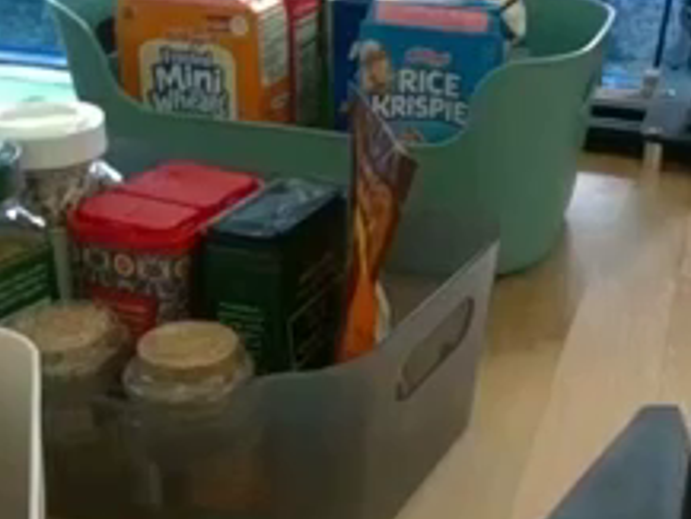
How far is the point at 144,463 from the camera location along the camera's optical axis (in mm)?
334

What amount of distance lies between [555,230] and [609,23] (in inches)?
4.53

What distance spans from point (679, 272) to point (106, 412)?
1.051ft

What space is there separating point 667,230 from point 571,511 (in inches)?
21.21

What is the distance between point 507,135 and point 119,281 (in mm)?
207

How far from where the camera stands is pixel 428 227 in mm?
422

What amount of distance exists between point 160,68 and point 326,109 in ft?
0.299

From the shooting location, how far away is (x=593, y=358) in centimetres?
45.7

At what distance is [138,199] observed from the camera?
39.6 cm

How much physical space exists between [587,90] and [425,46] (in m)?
0.089

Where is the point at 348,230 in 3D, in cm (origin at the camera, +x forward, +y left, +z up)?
(40.9, -0.3, 1.1)

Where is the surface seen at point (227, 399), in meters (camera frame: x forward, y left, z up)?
(0.308, 0.032, -0.040)

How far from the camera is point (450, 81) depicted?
511 mm

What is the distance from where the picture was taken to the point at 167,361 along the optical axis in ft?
1.107

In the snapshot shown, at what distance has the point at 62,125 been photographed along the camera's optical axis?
39.4 centimetres

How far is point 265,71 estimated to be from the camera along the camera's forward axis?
54.8cm

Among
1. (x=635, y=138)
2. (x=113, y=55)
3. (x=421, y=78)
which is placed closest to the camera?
(x=421, y=78)

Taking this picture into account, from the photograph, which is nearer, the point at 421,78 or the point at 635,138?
the point at 421,78

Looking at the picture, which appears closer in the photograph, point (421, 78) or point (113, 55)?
point (421, 78)

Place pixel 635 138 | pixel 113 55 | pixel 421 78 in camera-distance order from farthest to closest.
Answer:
pixel 635 138 → pixel 113 55 → pixel 421 78

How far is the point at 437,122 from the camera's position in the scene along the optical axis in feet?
1.708

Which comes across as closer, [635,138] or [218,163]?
[218,163]

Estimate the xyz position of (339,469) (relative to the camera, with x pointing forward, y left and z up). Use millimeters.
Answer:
(314, 1, -62)
